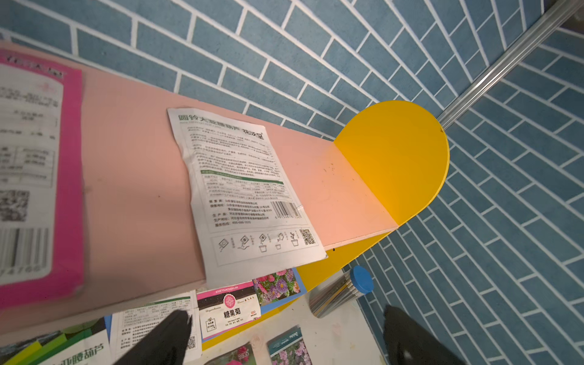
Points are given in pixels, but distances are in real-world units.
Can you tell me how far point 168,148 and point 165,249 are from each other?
87 millimetres

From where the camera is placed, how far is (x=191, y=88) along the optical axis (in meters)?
0.356

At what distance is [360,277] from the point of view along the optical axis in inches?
21.14

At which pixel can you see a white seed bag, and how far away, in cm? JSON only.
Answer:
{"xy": [246, 192], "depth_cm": 18.7}

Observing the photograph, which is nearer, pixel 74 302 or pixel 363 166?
pixel 74 302

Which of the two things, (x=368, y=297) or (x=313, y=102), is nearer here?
(x=313, y=102)

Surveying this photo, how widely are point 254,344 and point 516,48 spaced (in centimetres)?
93.6

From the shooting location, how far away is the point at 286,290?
1.507 ft

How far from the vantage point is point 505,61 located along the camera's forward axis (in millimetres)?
525

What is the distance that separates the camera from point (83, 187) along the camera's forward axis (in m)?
0.117

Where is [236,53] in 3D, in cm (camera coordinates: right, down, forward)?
(-8.1, -21.8, 33.7)

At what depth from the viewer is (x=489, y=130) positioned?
0.556m

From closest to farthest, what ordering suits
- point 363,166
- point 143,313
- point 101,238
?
point 101,238 < point 143,313 < point 363,166

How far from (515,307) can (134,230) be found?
0.774m

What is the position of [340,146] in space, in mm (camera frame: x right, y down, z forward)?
(111, -92, 414)

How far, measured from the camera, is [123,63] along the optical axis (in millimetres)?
302

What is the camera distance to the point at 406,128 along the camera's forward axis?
327mm

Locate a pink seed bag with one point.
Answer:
(35, 177)

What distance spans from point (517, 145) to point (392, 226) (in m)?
0.479
